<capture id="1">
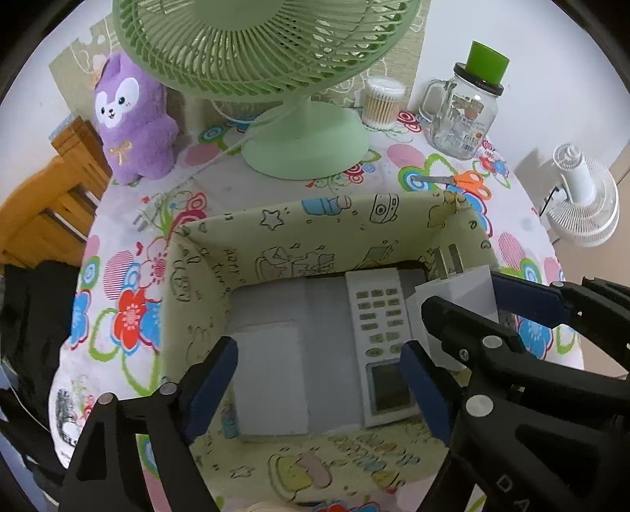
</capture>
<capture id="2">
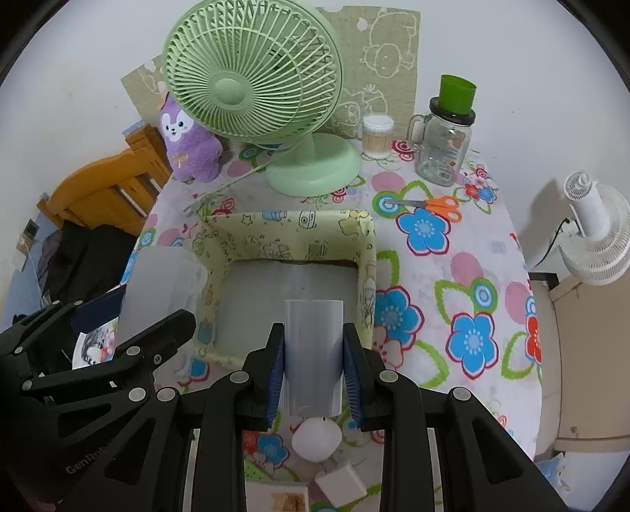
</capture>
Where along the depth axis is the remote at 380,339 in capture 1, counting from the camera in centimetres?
16.9cm.
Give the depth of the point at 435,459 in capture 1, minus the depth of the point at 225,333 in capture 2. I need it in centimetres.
-20.4cm.
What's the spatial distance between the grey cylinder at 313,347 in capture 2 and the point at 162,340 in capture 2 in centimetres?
7.5cm.
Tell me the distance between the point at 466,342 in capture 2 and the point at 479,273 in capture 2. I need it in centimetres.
10.1cm.
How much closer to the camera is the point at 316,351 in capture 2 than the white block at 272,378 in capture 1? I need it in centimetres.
4.8cm.
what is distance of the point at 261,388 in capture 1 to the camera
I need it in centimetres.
14.8cm.
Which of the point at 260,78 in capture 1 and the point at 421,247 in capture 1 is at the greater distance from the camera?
The point at 421,247 in capture 1.
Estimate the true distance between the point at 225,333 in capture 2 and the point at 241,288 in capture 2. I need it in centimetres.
6.5cm.
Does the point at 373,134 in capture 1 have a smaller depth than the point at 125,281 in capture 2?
Yes.
